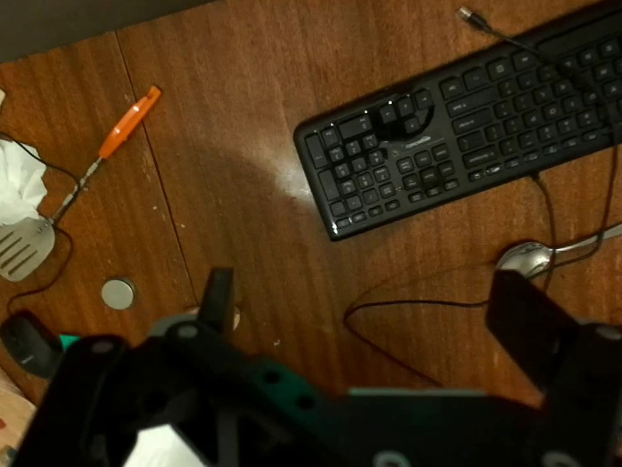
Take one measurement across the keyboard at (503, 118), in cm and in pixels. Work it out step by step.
Real size ≈ 13.8 cm
Edge pixels: (480, 51), (523, 176)
Apparent size = √((523 - 480)² + (176 - 51)²) = 132 px
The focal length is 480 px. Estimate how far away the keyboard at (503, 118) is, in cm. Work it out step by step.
Distance = focal length × real size / apparent size = 480 × 13.8 / 132 = 50.2 cm
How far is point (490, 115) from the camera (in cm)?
48.8
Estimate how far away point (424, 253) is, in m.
0.560
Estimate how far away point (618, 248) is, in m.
0.533
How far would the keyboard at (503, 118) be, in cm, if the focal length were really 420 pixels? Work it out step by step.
Distance = focal length × real size / apparent size = 420 × 13.8 / 132 = 43.9 cm
